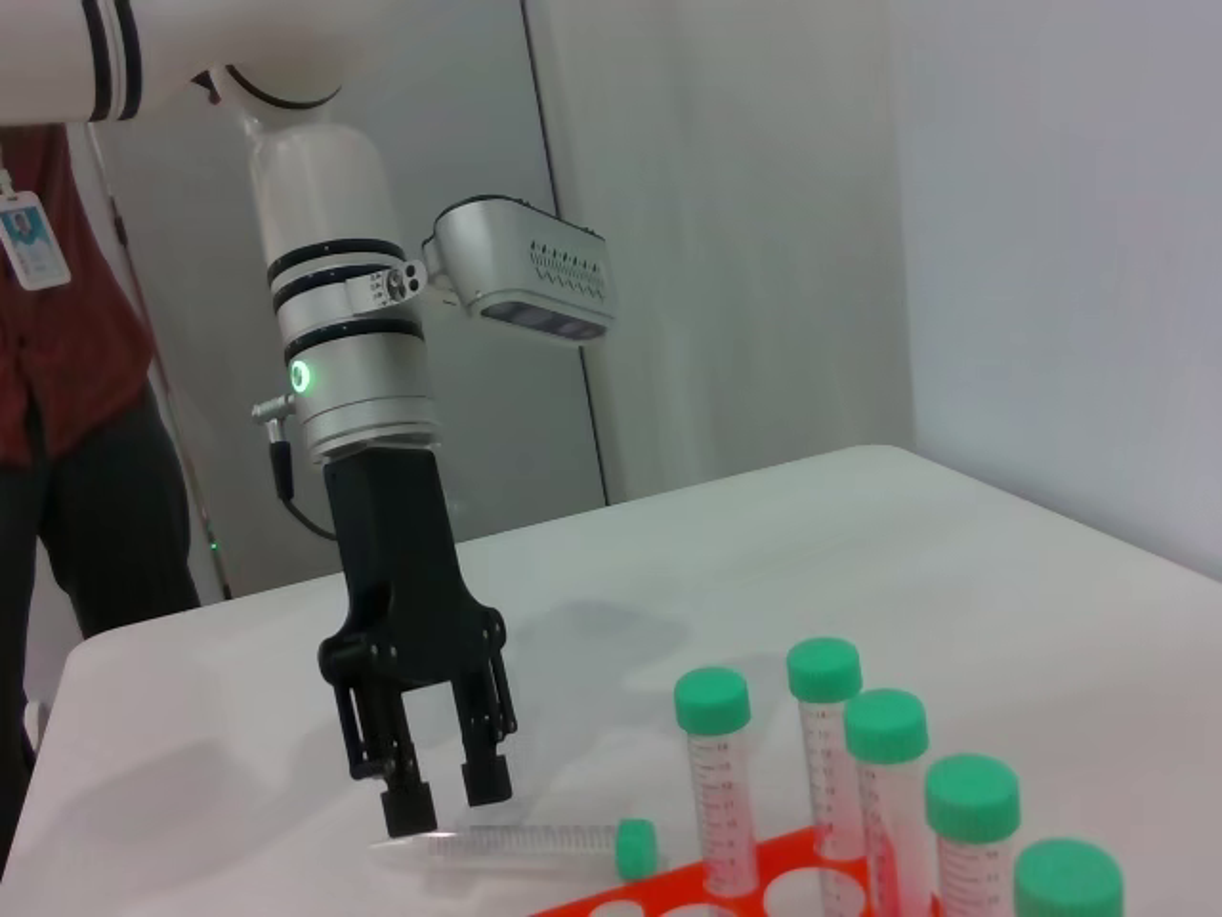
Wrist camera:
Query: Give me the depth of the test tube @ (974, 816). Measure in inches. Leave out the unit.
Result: 10.0
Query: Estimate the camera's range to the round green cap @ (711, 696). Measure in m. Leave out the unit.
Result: 0.315
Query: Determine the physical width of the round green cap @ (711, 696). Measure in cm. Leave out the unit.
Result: 2.0
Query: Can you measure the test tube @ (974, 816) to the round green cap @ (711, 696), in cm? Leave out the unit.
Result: 8.2
